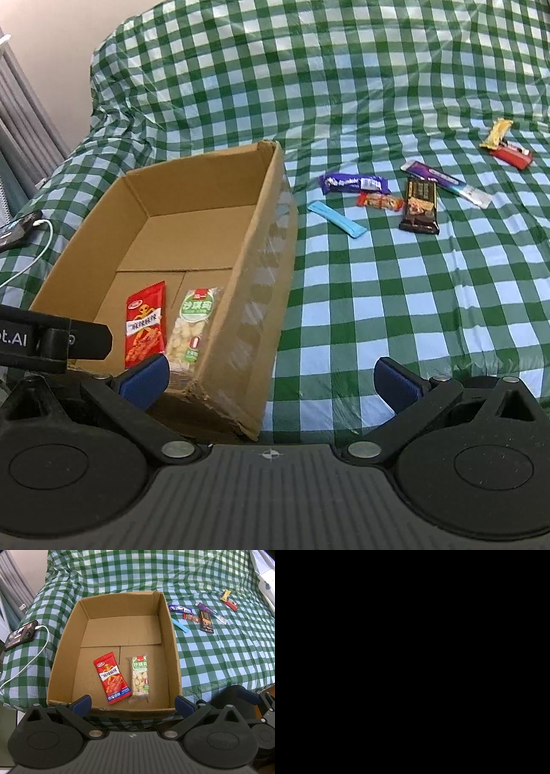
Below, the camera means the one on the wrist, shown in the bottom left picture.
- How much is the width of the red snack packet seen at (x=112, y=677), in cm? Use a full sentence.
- Side to side, the width of the red snack packet seen at (x=112, y=677) is about 5.8 centimetres.
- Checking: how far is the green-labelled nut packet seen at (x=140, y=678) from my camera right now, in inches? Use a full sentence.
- The camera sees the green-labelled nut packet seen at (x=140, y=678) at a depth of 12.1 inches.
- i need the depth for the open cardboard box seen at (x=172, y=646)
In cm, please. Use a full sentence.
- The open cardboard box seen at (x=172, y=646) is at a depth of 28.0 centimetres.
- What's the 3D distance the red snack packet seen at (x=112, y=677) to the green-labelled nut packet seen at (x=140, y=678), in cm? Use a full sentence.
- Between the red snack packet seen at (x=112, y=677) and the green-labelled nut packet seen at (x=140, y=678), the distance is 7.6 centimetres.
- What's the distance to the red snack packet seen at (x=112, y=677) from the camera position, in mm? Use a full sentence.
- The camera is separated from the red snack packet seen at (x=112, y=677) by 334 millimetres.
